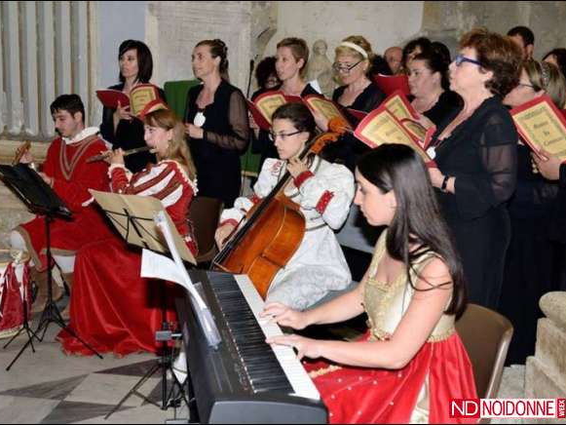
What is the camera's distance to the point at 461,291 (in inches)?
80.3

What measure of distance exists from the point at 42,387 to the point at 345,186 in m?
1.66

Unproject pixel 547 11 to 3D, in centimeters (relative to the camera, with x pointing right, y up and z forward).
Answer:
(243, 185, 678)

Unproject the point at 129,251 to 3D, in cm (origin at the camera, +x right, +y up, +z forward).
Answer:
(-87, -22, 416)

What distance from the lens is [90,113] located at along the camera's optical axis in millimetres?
5886

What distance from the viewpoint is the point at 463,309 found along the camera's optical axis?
2084 mm

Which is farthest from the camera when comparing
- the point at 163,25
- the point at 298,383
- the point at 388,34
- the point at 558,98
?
the point at 388,34

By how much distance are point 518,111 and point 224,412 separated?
5.90 ft

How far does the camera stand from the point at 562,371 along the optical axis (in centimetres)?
235

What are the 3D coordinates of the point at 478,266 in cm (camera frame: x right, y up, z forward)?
(75, -21, 282)

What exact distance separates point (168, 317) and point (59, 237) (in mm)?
981

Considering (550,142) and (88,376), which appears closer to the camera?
(550,142)

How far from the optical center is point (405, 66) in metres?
4.43

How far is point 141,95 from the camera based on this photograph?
14.7 ft

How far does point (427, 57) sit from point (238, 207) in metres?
1.27

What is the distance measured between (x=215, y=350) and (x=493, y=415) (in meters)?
0.79

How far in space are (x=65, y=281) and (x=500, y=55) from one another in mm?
3068

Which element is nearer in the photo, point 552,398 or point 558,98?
point 552,398

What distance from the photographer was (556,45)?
677cm

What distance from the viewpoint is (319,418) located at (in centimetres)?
162

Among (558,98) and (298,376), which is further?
(558,98)

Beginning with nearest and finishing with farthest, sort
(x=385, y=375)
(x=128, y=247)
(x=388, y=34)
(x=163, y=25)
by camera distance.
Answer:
(x=385, y=375)
(x=128, y=247)
(x=163, y=25)
(x=388, y=34)

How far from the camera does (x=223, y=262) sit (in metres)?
3.30
